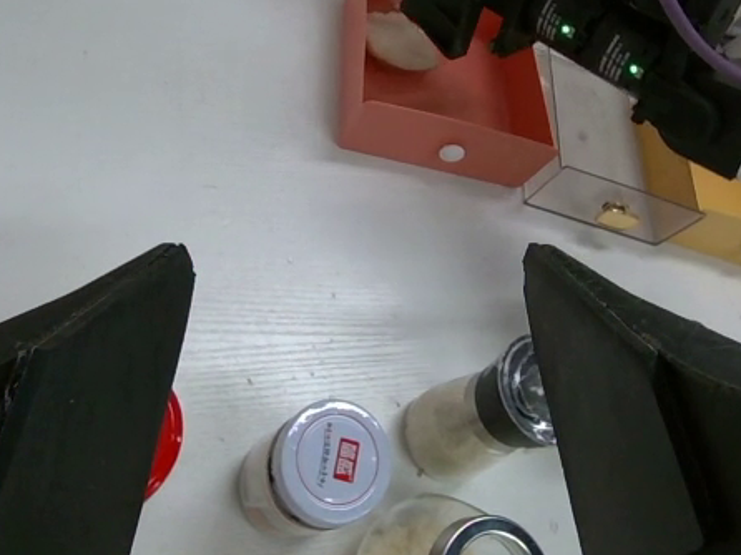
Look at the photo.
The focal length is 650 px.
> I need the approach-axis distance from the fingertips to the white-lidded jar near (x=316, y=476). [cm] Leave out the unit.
0.9
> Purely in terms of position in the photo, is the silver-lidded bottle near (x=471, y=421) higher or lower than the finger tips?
lower
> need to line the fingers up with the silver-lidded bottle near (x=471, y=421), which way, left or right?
right
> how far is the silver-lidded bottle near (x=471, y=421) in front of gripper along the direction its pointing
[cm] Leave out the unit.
5.0
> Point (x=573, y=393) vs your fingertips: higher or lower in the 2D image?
lower
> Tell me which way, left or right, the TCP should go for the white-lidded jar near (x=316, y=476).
left
